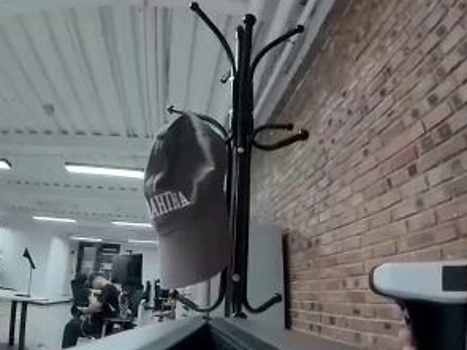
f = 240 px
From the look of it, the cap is 32 centimetres from the camera.
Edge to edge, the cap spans 12 centimetres.
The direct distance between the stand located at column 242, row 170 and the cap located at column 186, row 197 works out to 18 centimetres.
